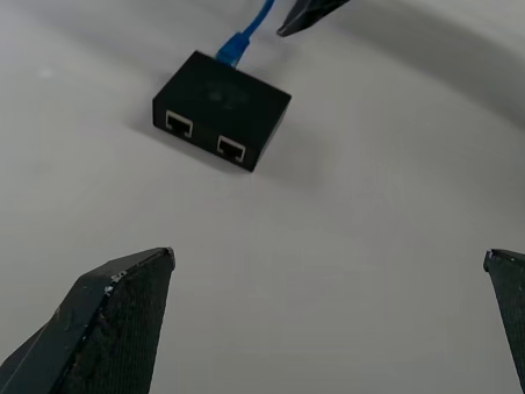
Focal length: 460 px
(1) Does a 9.2 cm opening suffice to grasp the box across its width? (yes/no)
Solution: Yes
(2) How far does the box lie from the point of view of this shot? Roughly is fine.
Solution: 20 cm
